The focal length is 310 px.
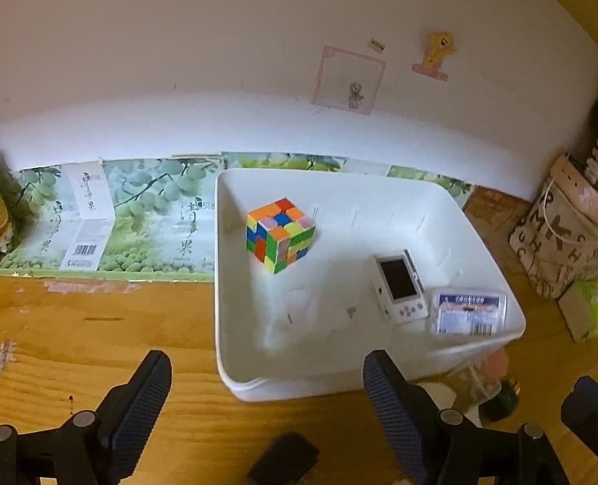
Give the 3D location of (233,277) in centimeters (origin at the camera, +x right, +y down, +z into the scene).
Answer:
(-7.1, 3.8, 33.7)

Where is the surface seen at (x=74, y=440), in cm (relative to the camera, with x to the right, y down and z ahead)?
(-5.5, 4.9, 5.1)

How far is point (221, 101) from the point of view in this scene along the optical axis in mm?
303

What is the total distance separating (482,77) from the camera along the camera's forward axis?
11.89 inches

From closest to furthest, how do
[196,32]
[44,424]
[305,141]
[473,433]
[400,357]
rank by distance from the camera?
[473,433], [44,424], [196,32], [400,357], [305,141]

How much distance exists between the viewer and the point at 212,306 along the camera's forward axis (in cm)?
31.7

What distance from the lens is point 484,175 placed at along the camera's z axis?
1.340ft

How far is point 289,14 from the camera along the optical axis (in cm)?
24.8

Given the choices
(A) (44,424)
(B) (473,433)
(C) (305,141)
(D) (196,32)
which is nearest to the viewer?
(B) (473,433)

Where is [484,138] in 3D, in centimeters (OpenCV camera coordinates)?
(26.1, -15.0, 36.5)

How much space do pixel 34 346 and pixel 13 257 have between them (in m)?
0.164

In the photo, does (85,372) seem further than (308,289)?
No

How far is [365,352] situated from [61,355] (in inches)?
12.44

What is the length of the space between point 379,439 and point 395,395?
211 millimetres

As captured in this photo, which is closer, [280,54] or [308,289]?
[280,54]

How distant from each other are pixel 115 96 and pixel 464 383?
0.488m

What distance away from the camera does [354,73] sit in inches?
11.82

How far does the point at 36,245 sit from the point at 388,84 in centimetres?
49.8

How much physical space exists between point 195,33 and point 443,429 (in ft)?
1.124

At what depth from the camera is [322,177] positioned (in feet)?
1.228

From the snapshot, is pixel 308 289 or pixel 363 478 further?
pixel 308 289

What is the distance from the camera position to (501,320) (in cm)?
27.3

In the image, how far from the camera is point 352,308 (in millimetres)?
337
